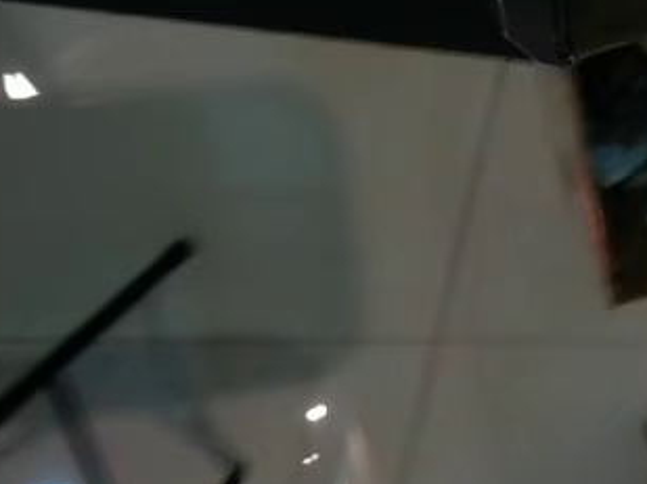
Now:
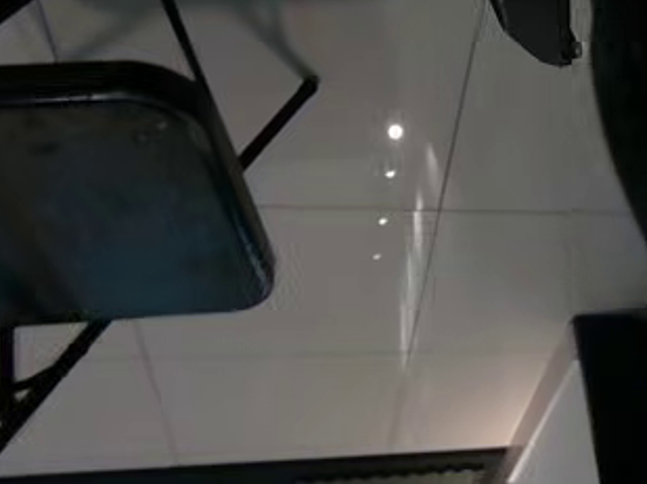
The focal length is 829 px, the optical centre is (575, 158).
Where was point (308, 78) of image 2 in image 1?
[237, 467]
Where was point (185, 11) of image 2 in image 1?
[100, 418]
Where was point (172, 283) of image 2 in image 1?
out of view
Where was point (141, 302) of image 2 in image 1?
out of view
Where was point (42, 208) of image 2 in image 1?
out of view
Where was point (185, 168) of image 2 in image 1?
out of view
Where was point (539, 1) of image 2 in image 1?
on the gripper
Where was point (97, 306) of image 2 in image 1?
out of view
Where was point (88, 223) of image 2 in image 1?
out of view
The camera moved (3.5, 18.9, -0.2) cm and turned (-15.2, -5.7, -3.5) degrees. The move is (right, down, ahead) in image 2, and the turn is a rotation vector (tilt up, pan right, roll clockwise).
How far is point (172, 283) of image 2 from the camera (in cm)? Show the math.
Match in image 1: out of view, so can't triangulate
Depth ≈ 87.0 cm
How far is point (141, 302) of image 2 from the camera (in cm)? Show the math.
Match in image 1: out of view, so can't triangulate
Depth ≈ 88.8 cm
